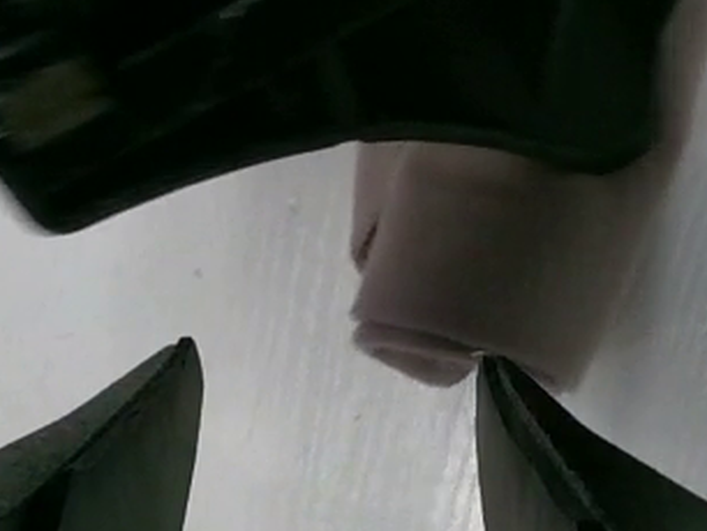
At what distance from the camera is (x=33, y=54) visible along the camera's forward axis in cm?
8.2

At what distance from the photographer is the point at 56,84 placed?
8.3 cm

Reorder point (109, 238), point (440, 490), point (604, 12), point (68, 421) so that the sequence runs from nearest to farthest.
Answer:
point (68, 421) → point (604, 12) → point (440, 490) → point (109, 238)

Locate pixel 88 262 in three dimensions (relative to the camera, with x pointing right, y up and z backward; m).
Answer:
(-0.075, 0.001, -0.258)

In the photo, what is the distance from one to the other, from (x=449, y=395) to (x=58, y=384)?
119mm

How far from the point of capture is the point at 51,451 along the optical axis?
9.9cm

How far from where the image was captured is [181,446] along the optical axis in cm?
13.7

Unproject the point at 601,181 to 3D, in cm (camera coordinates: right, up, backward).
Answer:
(4.8, 1.6, -17.3)

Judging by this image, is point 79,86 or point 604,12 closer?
point 79,86

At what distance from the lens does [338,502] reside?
0.778ft

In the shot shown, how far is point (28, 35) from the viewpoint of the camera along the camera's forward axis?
0.267 feet

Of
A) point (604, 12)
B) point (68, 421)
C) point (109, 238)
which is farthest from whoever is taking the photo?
point (109, 238)

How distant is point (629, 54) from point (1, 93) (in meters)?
0.103

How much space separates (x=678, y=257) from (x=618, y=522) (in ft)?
0.427

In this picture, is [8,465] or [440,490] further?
[440,490]

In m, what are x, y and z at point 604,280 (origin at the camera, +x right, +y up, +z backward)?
(0.049, -0.003, -0.177)

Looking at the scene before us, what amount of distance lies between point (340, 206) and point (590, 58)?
0.094 meters

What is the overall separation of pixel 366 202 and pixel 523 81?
0.083 meters

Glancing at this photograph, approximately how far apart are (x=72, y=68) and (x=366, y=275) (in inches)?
4.52

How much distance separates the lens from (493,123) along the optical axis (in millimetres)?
144

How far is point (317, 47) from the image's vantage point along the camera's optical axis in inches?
3.94

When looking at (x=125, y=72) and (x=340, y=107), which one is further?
(x=340, y=107)

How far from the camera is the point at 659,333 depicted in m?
0.201
